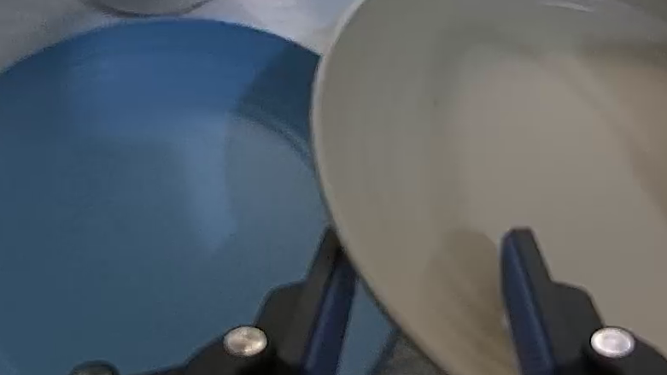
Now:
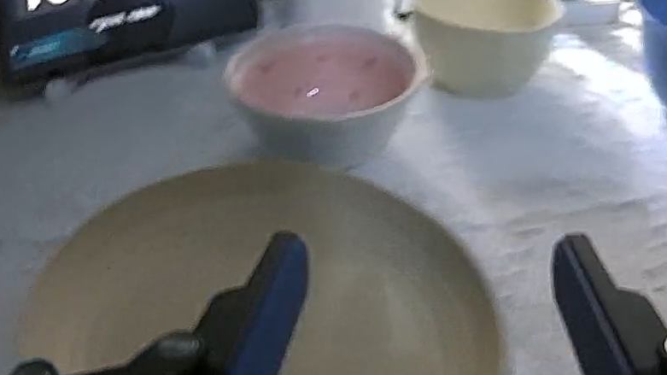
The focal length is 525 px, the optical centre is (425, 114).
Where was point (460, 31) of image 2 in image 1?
out of view
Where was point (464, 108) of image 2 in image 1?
out of view
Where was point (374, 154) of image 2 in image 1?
out of view
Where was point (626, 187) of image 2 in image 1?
hidden
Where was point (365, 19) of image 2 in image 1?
out of view
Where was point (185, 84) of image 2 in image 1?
out of view
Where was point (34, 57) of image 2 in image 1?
out of view
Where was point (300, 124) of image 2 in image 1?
out of view
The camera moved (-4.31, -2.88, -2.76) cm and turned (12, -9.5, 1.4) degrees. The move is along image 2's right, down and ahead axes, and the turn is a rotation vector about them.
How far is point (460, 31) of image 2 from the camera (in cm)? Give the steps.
Same point in image 1: out of view, so can't triangulate
Depth by eye ~ 35.3 cm
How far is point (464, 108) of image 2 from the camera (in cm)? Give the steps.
Same point in image 1: out of view, so can't triangulate
Depth by eye ~ 38.6 cm
